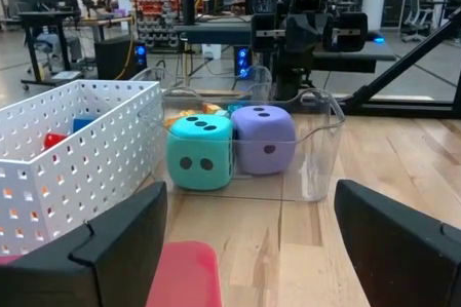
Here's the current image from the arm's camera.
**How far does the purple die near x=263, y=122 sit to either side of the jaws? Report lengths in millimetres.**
Right 43 millimetres

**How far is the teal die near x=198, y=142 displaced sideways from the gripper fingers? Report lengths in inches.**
Left 1.7 inches

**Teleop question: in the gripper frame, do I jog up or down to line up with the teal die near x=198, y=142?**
Down

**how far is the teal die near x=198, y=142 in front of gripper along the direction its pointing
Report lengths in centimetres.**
Around 28.8 centimetres

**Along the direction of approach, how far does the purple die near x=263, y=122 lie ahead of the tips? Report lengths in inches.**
Around 13.2 inches

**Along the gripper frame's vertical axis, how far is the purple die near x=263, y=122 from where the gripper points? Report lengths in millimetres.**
Down 82 millimetres

